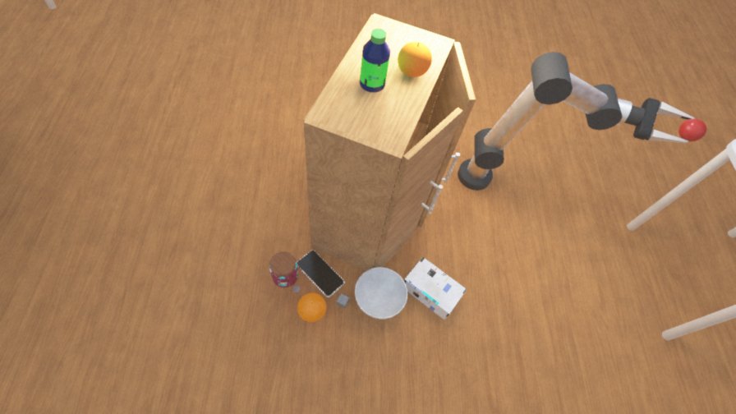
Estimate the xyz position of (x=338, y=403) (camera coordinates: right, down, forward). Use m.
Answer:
(-0.080, 0.523, 1.125)

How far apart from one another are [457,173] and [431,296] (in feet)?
1.67

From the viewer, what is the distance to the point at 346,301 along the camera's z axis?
1.24 meters

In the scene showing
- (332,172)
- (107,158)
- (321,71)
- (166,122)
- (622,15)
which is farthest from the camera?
(622,15)

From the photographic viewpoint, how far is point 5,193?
1.35 metres

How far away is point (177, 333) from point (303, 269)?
0.39 metres

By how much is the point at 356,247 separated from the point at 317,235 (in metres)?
0.13

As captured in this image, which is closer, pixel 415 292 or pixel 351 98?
pixel 351 98

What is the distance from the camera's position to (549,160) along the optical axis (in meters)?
1.62

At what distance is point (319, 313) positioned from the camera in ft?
3.88

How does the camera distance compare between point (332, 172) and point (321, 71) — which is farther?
point (321, 71)

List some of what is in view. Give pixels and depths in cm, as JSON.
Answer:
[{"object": "bowl", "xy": [381, 292], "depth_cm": 128.9}, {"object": "bottle", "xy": [374, 62], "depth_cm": 83.1}, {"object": "phone", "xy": [320, 273], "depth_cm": 129.7}, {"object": "box", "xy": [434, 287], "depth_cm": 125.1}]

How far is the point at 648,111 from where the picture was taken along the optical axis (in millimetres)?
1244

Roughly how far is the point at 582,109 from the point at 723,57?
144.9 centimetres

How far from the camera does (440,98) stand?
1129 millimetres

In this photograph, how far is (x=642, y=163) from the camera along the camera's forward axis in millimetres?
1658

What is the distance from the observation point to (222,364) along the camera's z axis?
3.769 ft

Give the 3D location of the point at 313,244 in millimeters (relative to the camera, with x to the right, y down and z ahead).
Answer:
(-170, 116, 1314)
